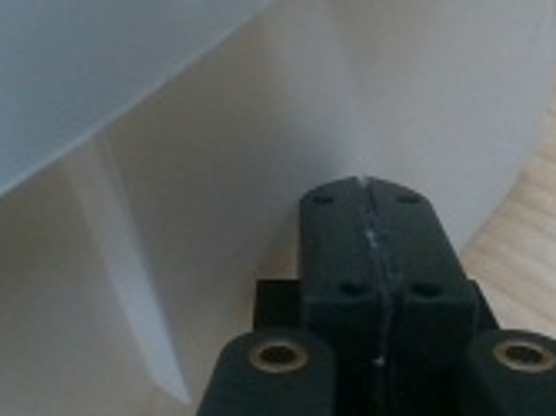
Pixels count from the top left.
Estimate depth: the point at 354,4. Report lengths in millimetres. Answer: Depth: 90 millimetres.
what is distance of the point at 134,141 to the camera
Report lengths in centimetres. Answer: 7.4 centimetres.
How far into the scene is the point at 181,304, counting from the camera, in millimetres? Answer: The camera is 90 millimetres from the point at 181,304.
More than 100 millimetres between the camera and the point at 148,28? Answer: no
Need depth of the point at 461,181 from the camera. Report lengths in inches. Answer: It's roughly 6.5 inches from the lens.
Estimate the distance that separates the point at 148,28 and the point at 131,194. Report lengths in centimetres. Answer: Close to 2.0 centimetres.
